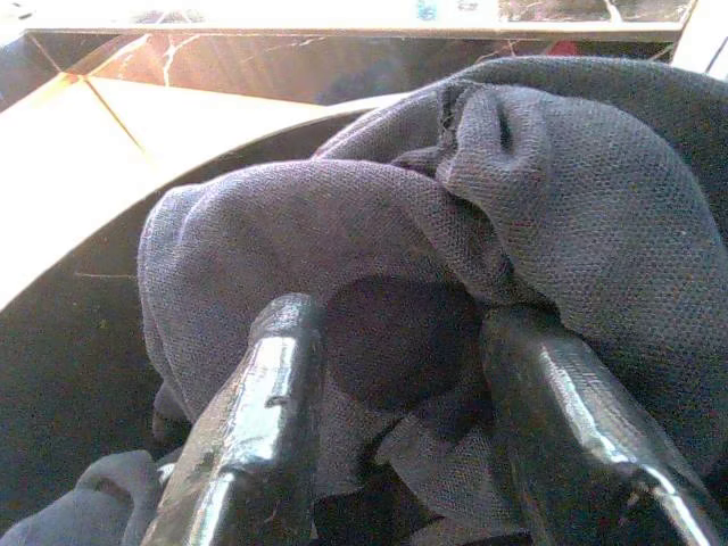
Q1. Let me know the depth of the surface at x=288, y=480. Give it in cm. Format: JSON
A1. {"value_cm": 5.8}

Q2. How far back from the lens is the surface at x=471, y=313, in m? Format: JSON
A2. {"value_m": 0.117}

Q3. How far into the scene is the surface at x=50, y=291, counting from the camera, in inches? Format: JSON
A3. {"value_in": 7.0}

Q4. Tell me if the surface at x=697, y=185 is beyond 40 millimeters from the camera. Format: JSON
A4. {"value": true}

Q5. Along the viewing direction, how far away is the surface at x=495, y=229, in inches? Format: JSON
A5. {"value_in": 3.5}

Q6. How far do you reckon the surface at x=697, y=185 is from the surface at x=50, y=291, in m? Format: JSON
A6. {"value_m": 0.206}

